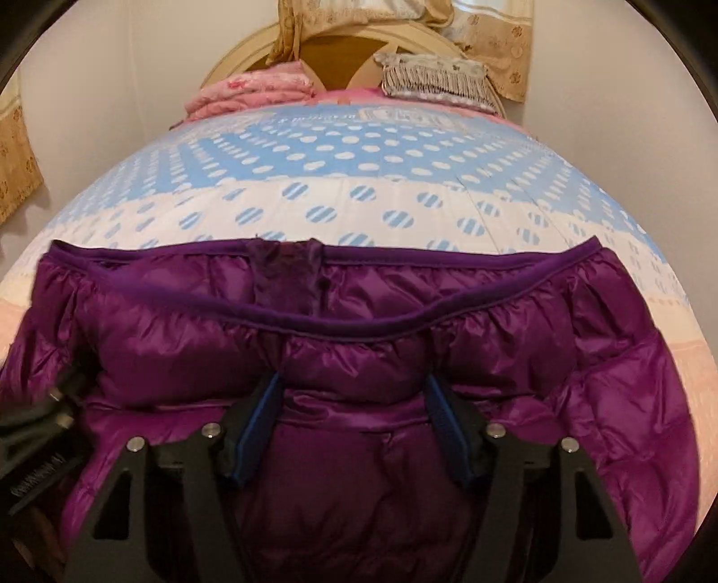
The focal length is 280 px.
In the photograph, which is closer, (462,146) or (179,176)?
(179,176)

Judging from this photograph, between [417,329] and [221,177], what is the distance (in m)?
0.359

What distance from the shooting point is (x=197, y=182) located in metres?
0.322

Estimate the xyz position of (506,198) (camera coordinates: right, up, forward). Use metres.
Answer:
(0.200, 0.138, 0.293)

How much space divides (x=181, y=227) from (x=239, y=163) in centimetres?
18.3

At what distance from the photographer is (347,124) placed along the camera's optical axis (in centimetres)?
51.0

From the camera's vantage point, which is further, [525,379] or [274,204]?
[274,204]

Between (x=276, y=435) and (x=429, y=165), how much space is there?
389 millimetres

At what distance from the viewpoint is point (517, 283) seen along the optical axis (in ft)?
0.346

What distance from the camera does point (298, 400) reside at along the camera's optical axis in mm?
99

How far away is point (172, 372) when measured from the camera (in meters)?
0.089

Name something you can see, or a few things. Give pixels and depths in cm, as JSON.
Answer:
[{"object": "blue polka-dot bedsheet", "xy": [360, 149], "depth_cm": 38.6}]

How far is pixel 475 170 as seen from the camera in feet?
1.158

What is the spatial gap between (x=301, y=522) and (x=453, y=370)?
79 mm

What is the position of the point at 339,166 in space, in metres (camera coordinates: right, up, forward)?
(-0.014, 0.187, 0.333)

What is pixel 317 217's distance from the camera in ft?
0.804

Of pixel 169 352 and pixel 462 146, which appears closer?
pixel 169 352

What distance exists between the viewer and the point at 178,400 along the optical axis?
9.3 centimetres
